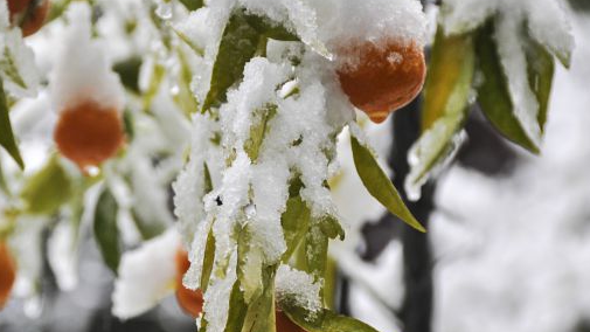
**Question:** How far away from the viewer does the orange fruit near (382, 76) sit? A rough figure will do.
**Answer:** About 69 cm.

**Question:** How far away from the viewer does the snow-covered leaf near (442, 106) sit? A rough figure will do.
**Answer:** About 76 cm.

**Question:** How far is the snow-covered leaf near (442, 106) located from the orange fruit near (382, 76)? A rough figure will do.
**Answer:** About 8 cm.

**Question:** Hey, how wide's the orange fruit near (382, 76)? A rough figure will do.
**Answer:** About 4 cm.

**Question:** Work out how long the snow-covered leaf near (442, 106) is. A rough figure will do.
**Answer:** About 8 cm.

